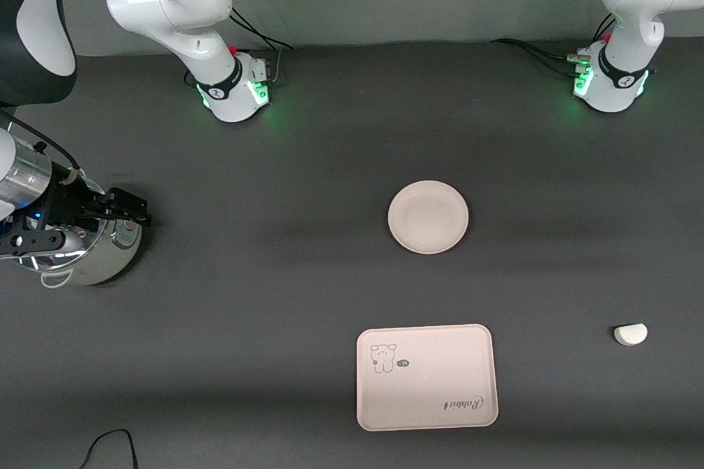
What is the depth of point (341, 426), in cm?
98.2
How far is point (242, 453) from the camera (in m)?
0.968
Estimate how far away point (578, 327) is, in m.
1.030
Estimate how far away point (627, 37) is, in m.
1.020
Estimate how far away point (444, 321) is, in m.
1.051
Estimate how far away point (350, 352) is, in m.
1.034
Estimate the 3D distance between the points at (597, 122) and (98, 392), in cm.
138.7
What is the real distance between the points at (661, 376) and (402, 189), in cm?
73.0
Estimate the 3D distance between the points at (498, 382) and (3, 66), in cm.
93.1
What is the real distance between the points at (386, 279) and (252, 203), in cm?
41.0
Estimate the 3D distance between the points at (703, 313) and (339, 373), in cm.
83.3
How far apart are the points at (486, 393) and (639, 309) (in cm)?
40.2
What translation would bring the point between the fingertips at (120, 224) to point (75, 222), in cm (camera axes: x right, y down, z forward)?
-4.7, 0.0, -3.4
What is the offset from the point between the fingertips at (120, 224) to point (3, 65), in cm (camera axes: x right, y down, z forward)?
7.1, -13.6, -28.8
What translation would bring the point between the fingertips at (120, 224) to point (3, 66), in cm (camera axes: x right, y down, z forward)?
7.1, -13.5, -28.9
